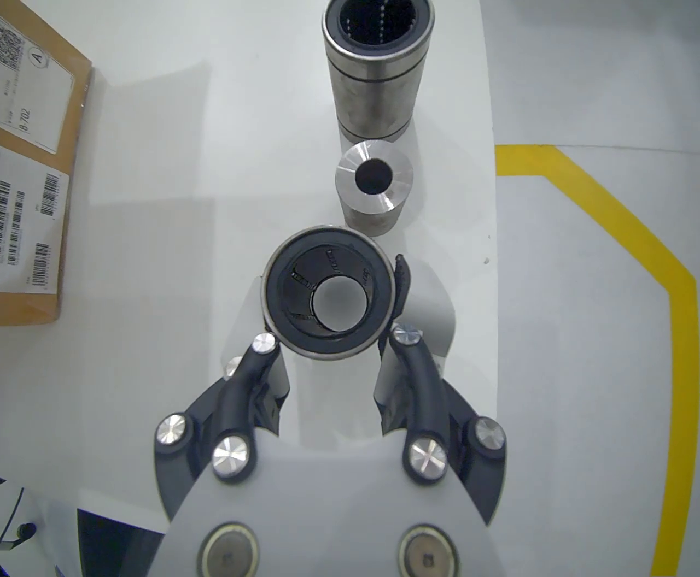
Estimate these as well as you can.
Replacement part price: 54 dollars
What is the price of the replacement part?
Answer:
The replacement part costs 54 dollars.
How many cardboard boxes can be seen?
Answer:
There is one cardboard box.
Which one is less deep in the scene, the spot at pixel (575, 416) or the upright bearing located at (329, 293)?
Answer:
The upright bearing located at (329, 293) is closer to the camera.
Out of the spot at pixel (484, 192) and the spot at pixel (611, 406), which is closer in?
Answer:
The spot at pixel (484, 192) is the nearer one.
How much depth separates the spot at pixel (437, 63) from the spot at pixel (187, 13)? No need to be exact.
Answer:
Depth difference is 0.03 m.
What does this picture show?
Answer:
A robotic gripper holds a hollow metal cylinder over a white table, with other metal cylinders and a cardboard box nearby.
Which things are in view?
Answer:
Gripper, metal cylinders, cardboard box, white table, yellow floor line
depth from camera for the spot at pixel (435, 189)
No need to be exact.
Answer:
The depth is 0.17 m.
